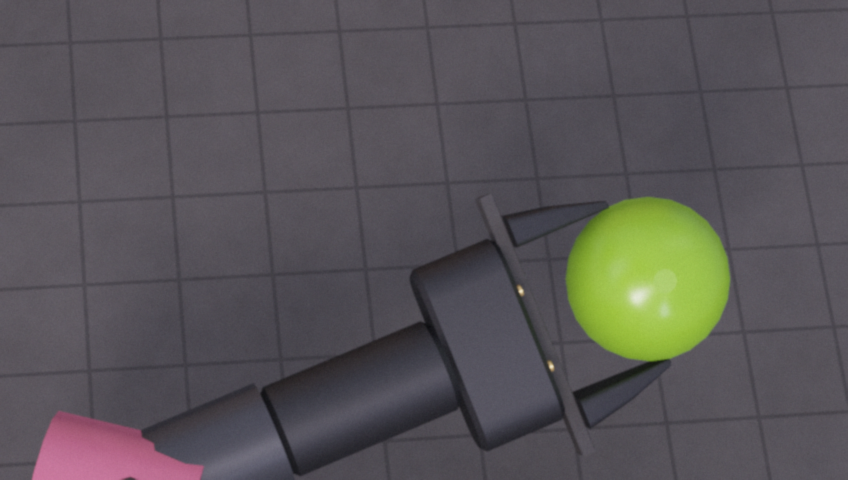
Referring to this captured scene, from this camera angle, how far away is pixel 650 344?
1.116 metres

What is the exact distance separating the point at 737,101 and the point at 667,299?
0.874 feet

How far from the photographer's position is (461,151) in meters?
1.321

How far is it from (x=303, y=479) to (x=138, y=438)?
0.149 meters

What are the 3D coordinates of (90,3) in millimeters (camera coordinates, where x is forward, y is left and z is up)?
(1340, 165, 117)

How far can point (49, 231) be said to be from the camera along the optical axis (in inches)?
50.37

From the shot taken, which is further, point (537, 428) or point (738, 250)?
point (738, 250)

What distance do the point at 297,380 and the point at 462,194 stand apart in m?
0.224

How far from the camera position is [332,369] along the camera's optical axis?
1.113 meters

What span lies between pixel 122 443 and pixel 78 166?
237 millimetres

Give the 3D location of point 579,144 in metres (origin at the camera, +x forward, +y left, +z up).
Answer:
(1.329, -0.077, 0.047)

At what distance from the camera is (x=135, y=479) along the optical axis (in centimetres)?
108.5

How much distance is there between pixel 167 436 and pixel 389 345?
9.9 cm

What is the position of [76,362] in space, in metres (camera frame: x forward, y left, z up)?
(1.250, 0.161, -0.057)

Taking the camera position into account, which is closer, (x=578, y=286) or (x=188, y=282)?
(x=578, y=286)

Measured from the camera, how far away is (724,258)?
1125mm

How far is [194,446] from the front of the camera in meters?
1.096

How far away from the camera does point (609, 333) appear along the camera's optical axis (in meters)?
1.118

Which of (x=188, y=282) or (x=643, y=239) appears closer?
(x=643, y=239)

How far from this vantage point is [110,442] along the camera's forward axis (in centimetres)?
109.5

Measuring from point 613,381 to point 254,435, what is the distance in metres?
0.154
